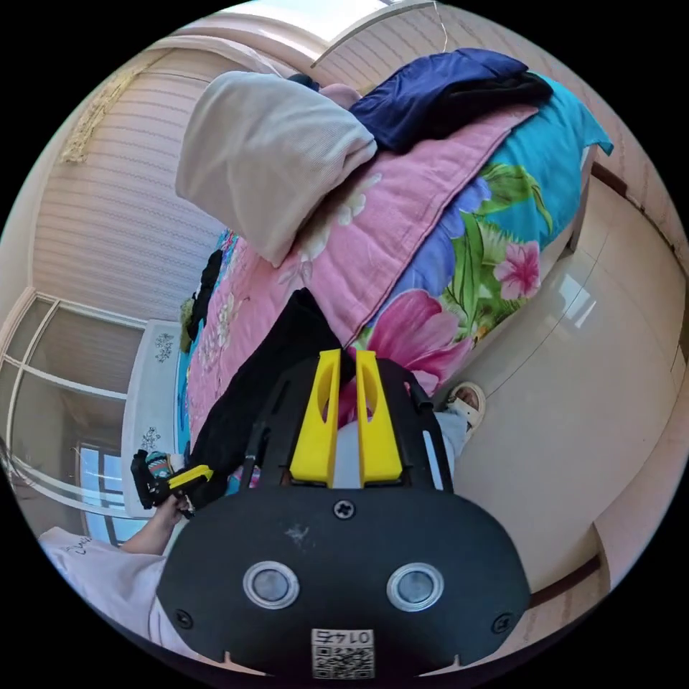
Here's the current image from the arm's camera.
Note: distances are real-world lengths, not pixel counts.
the spot at (193, 361) distance from the spot at (481, 481): 151.7 centimetres
range to the spot at (303, 273): 29.6 centimetres
the spot at (456, 321) depth from viewpoint: 18.7 centimetres
range the spot at (303, 273) to the spot at (398, 474): 30.0 centimetres
